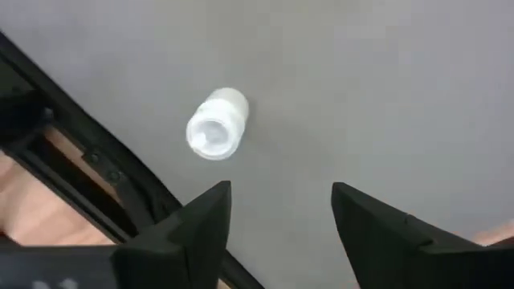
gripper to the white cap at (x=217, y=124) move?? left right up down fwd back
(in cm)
Left by 3.4 cm, then up by 1.8 cm, then forward by 4.3 cm
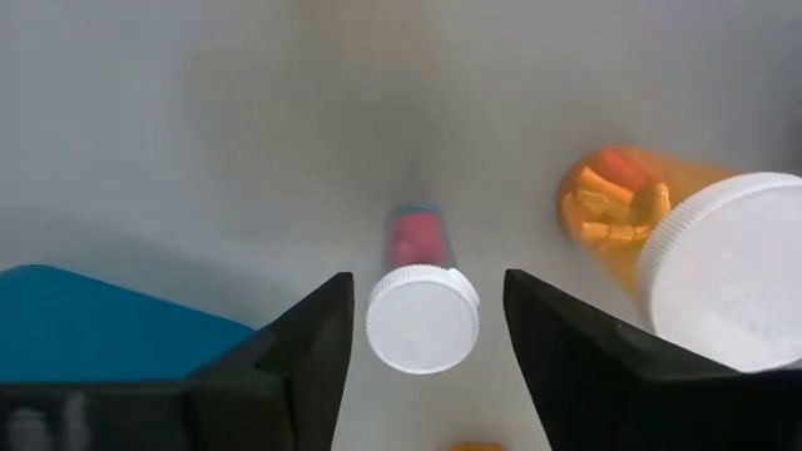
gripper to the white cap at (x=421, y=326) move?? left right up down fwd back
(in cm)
Left by 0.5 cm, then down by 0.2 cm, then back by 1.2 cm
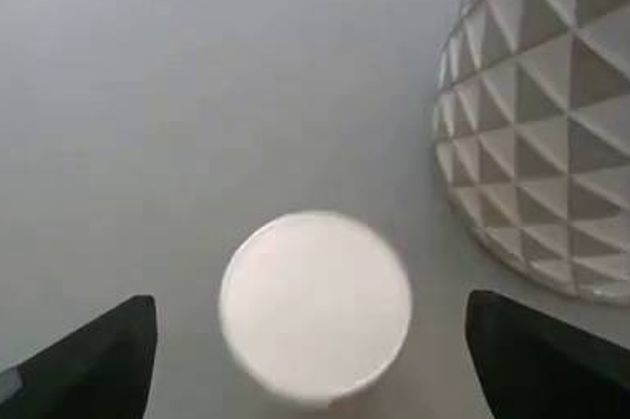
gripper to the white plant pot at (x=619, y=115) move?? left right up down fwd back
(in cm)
Right by 5.5 cm, then up by 4.0 cm, then forward by 0.7 cm
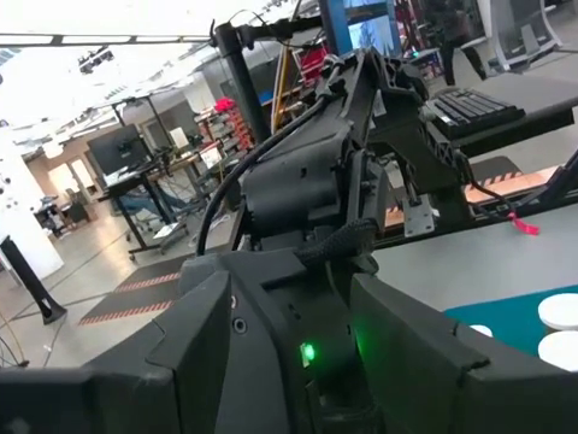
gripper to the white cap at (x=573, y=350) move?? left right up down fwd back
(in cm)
Right by 23.3 cm, then down by 14.0 cm, then forward by 15.0 cm
